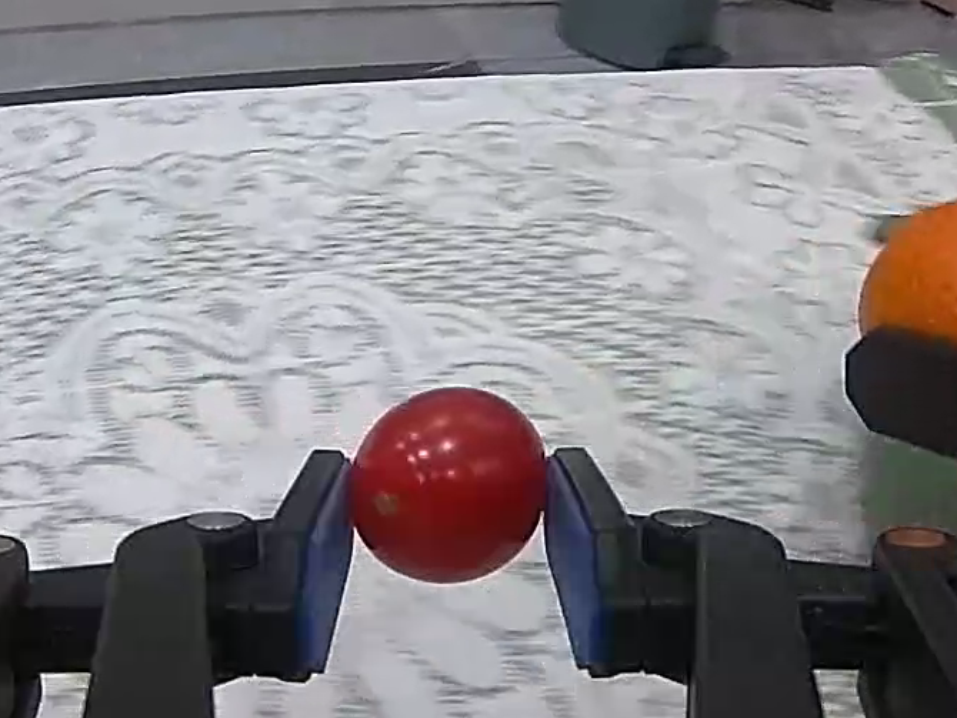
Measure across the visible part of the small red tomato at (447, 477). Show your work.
Real size ≈ 2.8 cm
Opposite edges: (447, 388), (447, 581)
Size in the image = 581 − 388 = 193 px
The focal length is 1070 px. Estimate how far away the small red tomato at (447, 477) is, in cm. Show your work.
Depth = focal length × real size / size in the image = 1070 × 2.8 / 193 = 15.5 cm
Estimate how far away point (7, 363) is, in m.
0.355
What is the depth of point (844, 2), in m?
2.034
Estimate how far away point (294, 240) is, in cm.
43.8
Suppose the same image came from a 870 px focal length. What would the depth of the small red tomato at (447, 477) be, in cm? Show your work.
Depth = focal length × real size / size in the image = 870 × 2.8 / 193 = 12.6 cm
